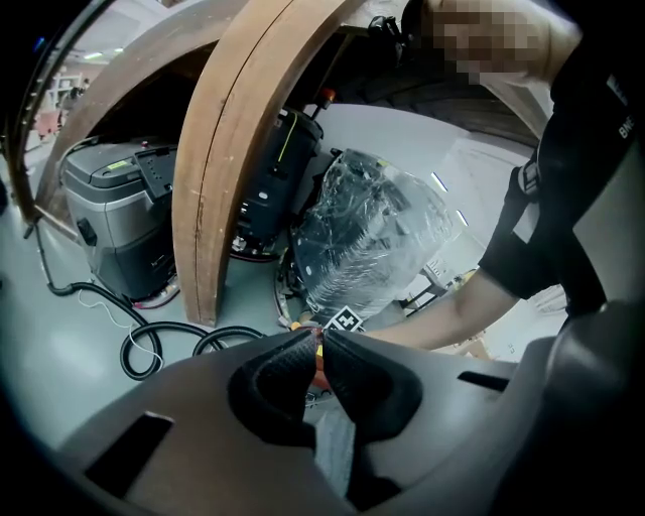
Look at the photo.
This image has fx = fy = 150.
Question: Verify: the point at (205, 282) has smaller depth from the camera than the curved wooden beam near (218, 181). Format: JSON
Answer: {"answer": false}

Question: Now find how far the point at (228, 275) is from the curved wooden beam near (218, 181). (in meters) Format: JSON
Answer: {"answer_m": 0.883}

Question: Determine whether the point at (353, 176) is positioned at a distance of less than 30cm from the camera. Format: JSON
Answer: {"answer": false}

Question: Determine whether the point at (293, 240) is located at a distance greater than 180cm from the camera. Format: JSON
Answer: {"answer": false}

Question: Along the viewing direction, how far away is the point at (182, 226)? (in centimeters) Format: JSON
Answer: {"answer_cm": 31.1}

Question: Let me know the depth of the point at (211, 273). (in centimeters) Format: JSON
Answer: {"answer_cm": 42.7}

